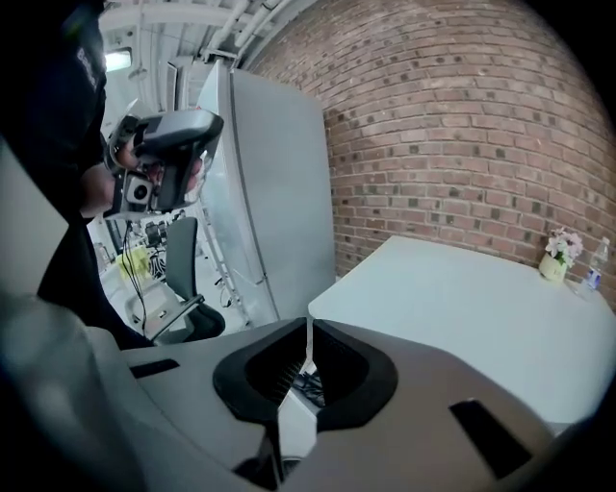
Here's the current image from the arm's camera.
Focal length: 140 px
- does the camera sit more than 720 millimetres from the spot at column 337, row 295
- no
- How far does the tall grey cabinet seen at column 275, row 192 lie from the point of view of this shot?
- 529 millimetres
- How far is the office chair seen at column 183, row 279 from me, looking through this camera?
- 521 millimetres
